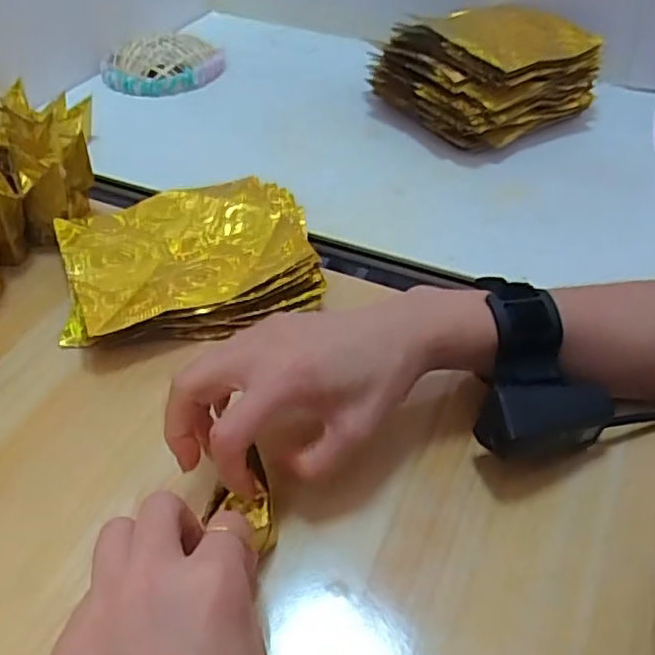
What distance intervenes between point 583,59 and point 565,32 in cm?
3.8

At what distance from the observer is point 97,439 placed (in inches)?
14.34

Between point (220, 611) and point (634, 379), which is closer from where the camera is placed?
point (220, 611)

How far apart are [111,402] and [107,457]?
0.126ft

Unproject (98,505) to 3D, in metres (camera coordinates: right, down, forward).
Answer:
(-0.119, 0.092, 0.334)

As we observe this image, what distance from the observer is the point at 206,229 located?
1.512 feet

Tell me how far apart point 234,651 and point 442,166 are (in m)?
0.440

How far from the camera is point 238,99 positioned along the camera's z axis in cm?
66.9

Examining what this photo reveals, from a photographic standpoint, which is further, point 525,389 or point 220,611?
point 525,389

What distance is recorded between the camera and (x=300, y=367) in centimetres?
29.3

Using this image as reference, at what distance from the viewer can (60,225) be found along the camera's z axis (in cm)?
45.2

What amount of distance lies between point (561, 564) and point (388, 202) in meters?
0.319

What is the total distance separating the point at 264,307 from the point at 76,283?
0.121 metres

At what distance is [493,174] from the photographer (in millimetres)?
544

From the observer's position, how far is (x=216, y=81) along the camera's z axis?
2.187 feet

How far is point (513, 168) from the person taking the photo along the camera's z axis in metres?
0.547

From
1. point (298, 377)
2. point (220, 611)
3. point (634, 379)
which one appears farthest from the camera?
point (634, 379)

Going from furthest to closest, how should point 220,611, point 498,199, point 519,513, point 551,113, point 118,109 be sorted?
point 118,109
point 551,113
point 498,199
point 519,513
point 220,611

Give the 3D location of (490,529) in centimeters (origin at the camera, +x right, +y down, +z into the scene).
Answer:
(8.1, 10.1, 31.5)

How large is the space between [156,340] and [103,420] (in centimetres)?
6.1

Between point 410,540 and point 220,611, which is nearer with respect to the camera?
point 220,611

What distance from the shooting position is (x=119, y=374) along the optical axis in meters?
0.396

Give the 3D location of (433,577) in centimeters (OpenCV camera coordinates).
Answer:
(5.0, 11.7, 29.7)
